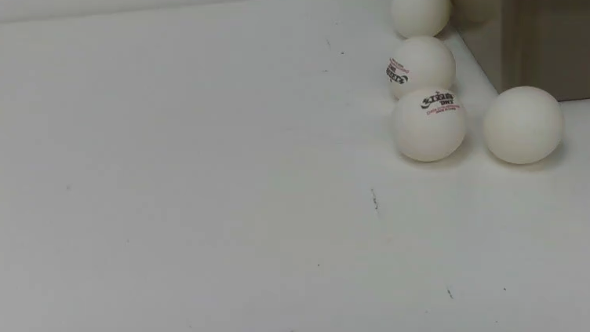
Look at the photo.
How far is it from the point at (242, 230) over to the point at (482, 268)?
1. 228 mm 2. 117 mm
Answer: 2.
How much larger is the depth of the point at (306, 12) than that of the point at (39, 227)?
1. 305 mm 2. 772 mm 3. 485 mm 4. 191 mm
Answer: 4.
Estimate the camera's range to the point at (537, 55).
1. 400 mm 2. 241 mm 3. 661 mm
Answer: 1.
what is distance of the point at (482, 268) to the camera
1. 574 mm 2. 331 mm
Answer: 2.
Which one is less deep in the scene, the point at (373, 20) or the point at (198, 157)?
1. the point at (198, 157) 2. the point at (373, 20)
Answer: 1.
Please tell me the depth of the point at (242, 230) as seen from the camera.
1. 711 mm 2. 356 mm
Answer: 2.
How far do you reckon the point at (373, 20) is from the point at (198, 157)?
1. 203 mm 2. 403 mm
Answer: 1.
